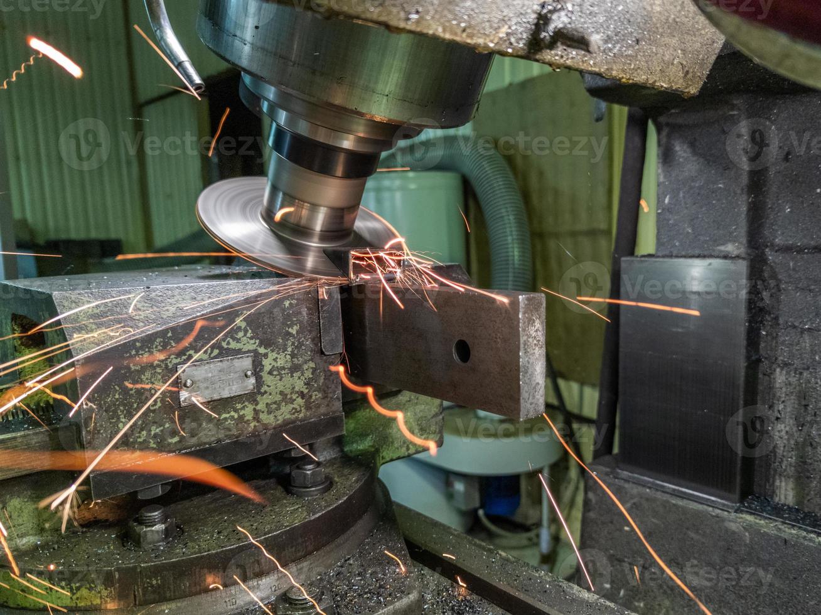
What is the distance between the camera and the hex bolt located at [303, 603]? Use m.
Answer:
0.618
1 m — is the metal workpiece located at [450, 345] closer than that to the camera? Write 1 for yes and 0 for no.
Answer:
1
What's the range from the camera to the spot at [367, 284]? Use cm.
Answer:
69.2
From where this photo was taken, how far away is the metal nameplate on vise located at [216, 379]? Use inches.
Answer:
25.2
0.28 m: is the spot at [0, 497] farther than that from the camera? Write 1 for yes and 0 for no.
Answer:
1
